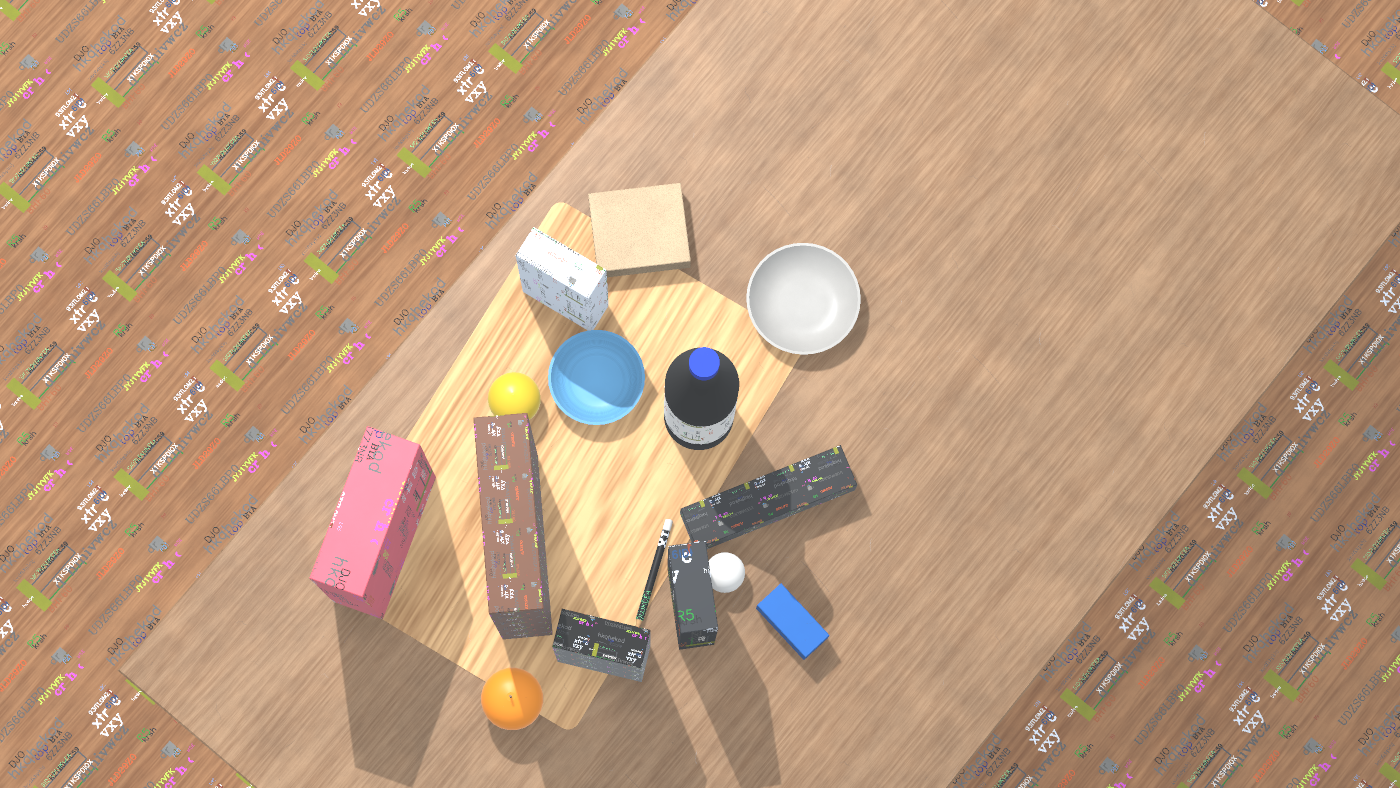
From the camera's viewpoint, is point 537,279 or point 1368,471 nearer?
point 537,279

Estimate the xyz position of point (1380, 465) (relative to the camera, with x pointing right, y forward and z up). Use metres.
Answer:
(0.920, 3.768, -0.097)

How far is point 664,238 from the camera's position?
118.96 inches

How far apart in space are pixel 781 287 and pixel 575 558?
1.219 ft

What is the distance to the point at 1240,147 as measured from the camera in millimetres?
3086

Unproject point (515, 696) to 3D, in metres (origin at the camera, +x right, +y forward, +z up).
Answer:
(-0.192, 2.901, -0.315)

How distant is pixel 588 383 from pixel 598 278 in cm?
18.7

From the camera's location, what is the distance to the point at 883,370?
3.03m

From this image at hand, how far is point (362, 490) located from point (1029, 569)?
0.73m

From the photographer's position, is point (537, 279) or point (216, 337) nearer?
point (537, 279)

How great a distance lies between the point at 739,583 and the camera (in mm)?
2958

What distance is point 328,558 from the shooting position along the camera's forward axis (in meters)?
2.77

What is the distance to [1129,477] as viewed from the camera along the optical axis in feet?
9.90

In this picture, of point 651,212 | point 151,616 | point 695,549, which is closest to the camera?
point 695,549

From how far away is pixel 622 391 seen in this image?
3018 mm

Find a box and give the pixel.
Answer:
(602, 645)

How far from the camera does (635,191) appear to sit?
3031 mm

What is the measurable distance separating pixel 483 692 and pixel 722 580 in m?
0.28
